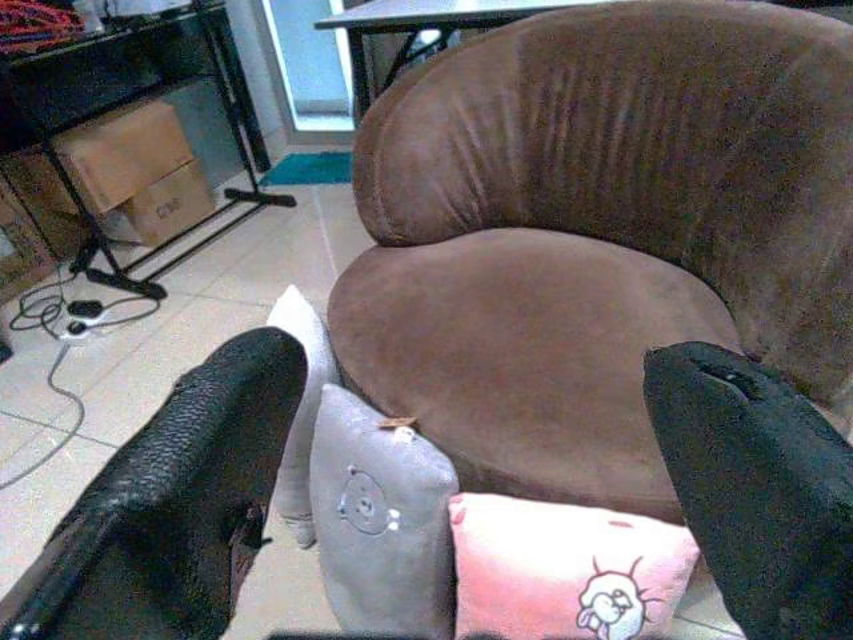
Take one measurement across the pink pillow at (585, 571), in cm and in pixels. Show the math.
Real span ≈ 25.2 cm
Opposite edges: (455, 564), (691, 577)
Span in the image = √((691 - 455)² + (577 - 564)²) = 236 px
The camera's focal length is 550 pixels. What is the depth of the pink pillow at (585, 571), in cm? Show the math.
Distance from the camera = focal length × real span / span in the image = 550 × 25.2 / 236 = 58.7 cm
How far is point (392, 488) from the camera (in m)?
0.632
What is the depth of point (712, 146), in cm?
79.8
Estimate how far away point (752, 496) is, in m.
0.070
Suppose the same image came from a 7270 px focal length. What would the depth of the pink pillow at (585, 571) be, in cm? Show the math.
Distance from the camera = focal length × real span / span in the image = 7270 × 25.2 / 236 = 776.3 cm
